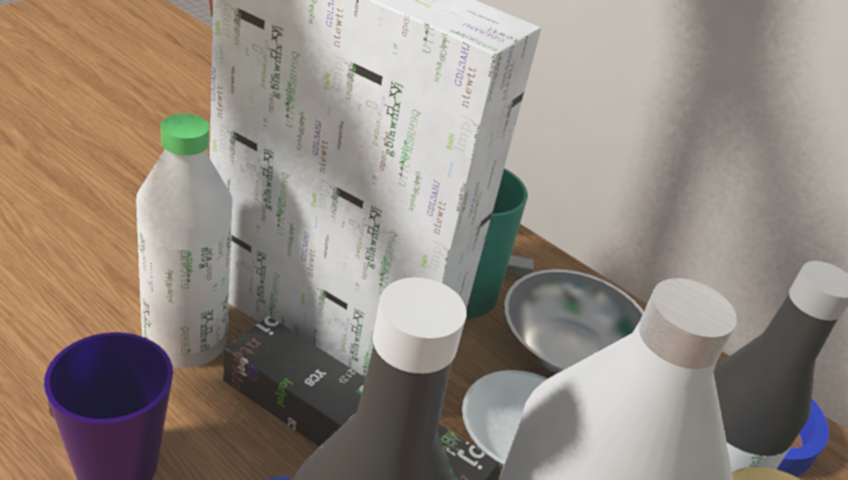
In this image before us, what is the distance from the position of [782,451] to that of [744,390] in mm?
50

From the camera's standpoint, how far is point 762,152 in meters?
1.051

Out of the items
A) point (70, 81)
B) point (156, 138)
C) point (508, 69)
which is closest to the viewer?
point (508, 69)

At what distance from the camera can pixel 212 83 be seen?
0.602m

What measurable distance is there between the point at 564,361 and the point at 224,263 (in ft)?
0.952

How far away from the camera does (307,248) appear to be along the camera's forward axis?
62.6 centimetres

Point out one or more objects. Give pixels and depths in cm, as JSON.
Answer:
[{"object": "bowl", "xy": [566, 317], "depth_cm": 76.1}, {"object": "bottle", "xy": [185, 246], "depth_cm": 58.0}]

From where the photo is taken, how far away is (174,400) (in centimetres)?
62.6

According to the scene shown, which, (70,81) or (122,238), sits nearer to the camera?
(122,238)

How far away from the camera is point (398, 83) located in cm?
51.2

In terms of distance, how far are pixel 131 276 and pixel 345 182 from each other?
9.75 inches

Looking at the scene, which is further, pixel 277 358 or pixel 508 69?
pixel 277 358

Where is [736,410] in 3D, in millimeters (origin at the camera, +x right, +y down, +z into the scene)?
(185, 101, 514)

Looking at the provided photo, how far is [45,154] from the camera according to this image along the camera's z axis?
828 millimetres

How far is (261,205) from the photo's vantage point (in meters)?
0.632

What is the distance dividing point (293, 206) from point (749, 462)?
34.1 cm

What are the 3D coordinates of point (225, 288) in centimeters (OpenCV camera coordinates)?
(-14.4, 3.5, 63.2)

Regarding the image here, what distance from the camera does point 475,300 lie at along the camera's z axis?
734mm
